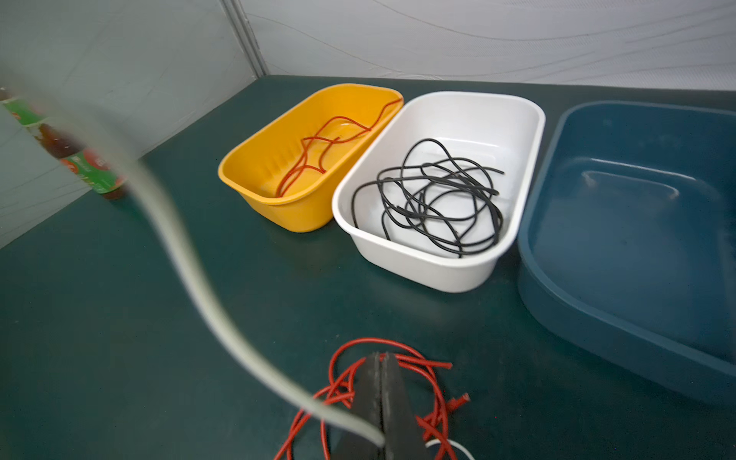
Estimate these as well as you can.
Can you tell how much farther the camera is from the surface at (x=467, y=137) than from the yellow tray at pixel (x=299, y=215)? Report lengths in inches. 3.1 inches
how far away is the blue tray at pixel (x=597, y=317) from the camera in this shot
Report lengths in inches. 5.8 inches
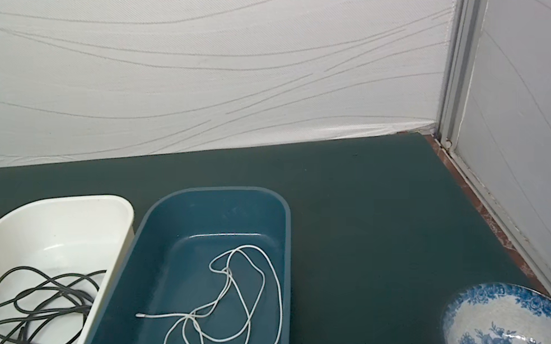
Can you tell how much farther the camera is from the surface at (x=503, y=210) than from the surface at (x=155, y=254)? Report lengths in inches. 4.7 inches
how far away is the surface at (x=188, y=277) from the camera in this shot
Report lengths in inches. 16.8 inches
